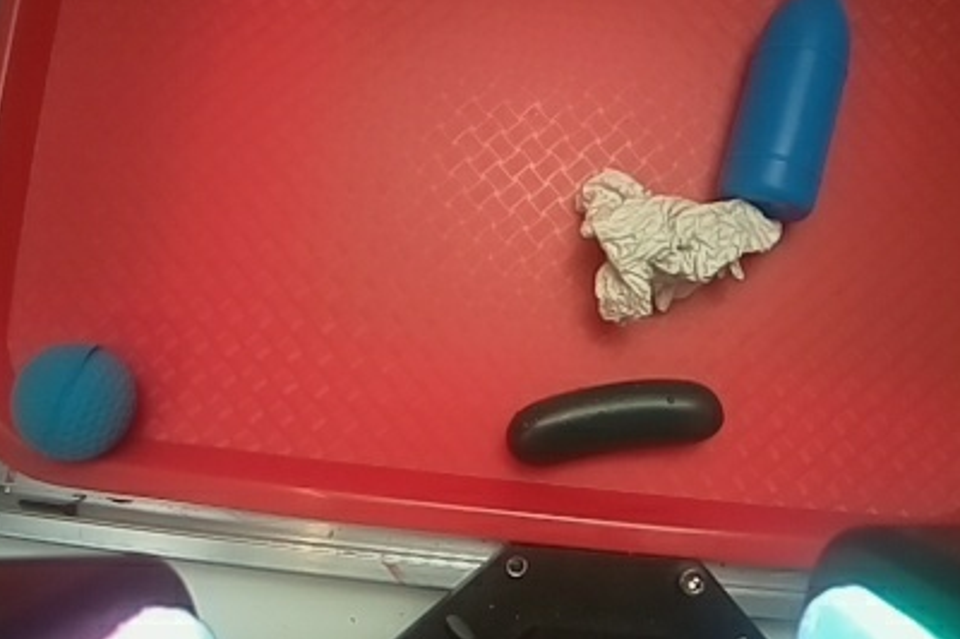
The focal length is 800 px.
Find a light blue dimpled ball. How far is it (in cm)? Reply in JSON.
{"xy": [75, 399], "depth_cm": 25.9}
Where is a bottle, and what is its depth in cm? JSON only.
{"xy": [795, 90], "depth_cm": 26.5}
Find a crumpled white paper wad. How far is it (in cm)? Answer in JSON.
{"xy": [668, 236], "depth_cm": 25.6}
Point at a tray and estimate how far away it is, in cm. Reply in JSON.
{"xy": [354, 85], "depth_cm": 29.7}
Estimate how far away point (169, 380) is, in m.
0.288
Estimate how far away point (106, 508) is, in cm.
28.6
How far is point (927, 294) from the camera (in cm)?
28.7
